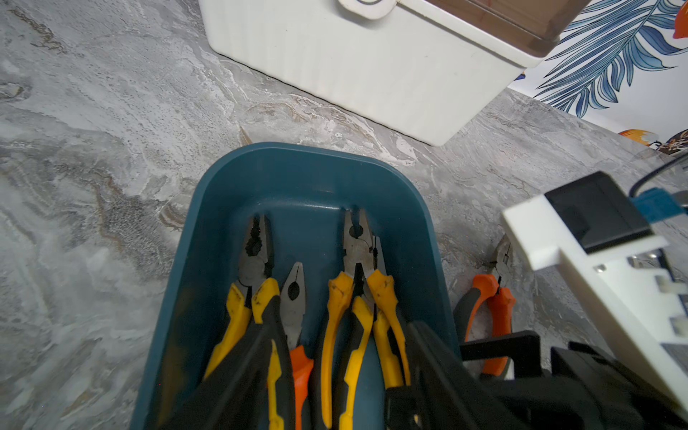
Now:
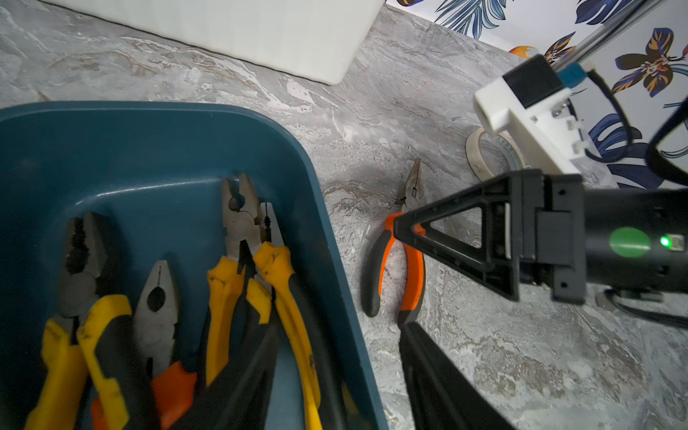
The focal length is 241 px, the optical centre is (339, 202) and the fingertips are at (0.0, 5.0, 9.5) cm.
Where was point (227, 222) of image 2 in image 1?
[346, 245]
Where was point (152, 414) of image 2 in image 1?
[291, 376]
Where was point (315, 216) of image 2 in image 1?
[427, 259]
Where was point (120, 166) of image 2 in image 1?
[281, 185]
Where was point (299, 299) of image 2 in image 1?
[402, 326]
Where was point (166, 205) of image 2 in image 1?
[304, 220]
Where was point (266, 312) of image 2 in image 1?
[369, 329]
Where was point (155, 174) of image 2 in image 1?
[300, 195]
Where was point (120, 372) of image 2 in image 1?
[276, 337]
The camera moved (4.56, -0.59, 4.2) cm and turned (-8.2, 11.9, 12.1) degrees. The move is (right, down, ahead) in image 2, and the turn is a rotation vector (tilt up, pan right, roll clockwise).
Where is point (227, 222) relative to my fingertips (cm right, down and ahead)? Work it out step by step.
In image 1: (346, 245)
Lens distortion: small
Without the rotation = (346, 245) rotated by (8.2, -11.9, -12.1) degrees = (301, 213)
Disparity in x = 301 - 227 = 74 px
Pixels from centre = 301 - 339 = -38 px
Depth = (focal length · move right - pixels from centre · move ahead) / disparity = (241 · 4.56 - (-38) · 4.2) / 74 = (1098.96 - (-159.6)) / 74 = 1258.56 / 74 = 17.0 cm
Right of the camera = (x - centre x) · depth / focal length = (227 - 339) · 17.0 / 241 = -7.9 cm
Down from the camera = (y - centre y) · depth / focal length = (222 - 202) · 17.0 / 241 = 1.4 cm
Offset = (right, down, depth) - fingertips = (-7.9, 1.4, 17.0) - (0.0, 5.0, 9.5) = (-7.9, -3.6, 7.5) cm
Between the fingers? no
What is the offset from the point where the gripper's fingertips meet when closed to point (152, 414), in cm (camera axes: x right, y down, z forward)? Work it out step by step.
In image 1: (291, 376)
Lens distortion: small
Without the rotation = (291, 376) rotated by (8.2, -11.9, -12.1) degrees = (277, 346)
Disparity in x = 277 - 152 = 125 px
Pixels from centre = 277 - 339 = -62 px
Depth = (focal length · move right - pixels from centre · move ahead) / disparity = (241 · 4.56 - (-62) · 4.2) / 125 = (1098.96 - (-260.4)) / 125 = 1359.36 / 125 = 10.9 cm
Right of the camera ≈ -8.5 cm
Down from the camera ≈ 9.0 cm
Offset = (right, down, depth) - fingertips = (-8.5, 9.0, 10.9) - (0.0, 5.0, 9.5) = (-8.5, 4.0, 1.4) cm
Between the fingers? no
